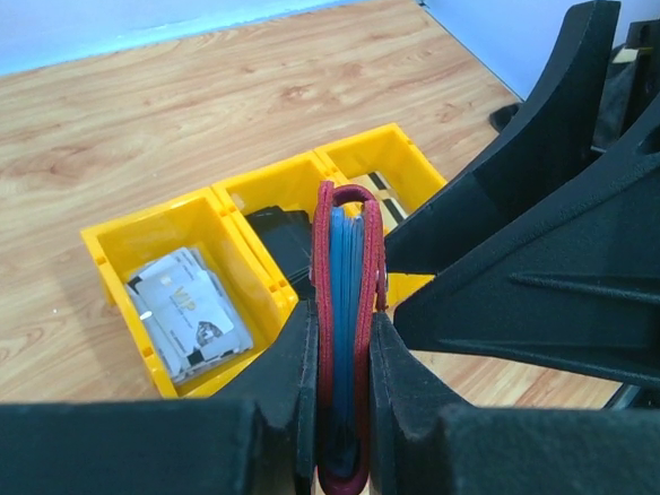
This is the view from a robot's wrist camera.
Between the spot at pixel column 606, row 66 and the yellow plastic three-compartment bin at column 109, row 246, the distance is 39.6 cm.
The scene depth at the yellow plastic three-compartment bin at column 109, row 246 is 43.0 cm.
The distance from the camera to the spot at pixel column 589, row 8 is 16.1 cm.
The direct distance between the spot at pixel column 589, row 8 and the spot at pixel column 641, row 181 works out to 8.1 cm.
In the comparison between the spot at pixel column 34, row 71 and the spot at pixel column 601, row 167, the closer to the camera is the spot at pixel column 601, row 167.
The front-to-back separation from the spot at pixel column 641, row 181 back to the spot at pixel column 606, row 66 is 5.1 cm.
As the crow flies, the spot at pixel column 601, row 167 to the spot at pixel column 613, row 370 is 5.4 cm.
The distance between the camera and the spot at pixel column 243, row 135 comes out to 61.8 cm.
